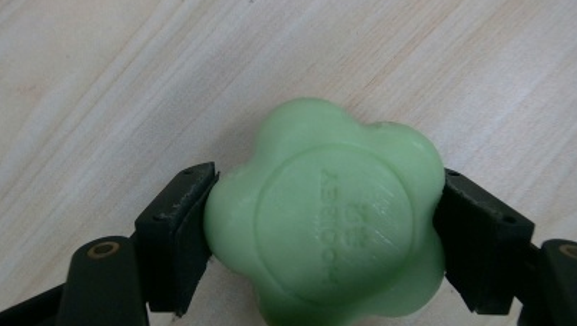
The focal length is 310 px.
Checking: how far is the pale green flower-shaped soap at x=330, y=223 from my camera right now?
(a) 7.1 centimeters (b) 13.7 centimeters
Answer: a
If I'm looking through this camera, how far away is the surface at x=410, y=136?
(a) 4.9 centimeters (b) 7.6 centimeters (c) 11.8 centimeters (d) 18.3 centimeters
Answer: b
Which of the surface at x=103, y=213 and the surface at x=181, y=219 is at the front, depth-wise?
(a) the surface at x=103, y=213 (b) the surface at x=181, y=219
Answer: b
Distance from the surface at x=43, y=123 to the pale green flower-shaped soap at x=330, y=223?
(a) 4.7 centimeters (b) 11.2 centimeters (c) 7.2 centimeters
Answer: b
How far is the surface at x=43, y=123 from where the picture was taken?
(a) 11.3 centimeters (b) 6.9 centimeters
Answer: a
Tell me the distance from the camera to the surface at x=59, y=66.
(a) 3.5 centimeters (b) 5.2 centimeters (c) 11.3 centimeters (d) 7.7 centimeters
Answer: c
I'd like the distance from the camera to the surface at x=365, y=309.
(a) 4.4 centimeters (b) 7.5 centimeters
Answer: b
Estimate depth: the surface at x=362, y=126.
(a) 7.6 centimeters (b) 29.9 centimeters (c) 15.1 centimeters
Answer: a
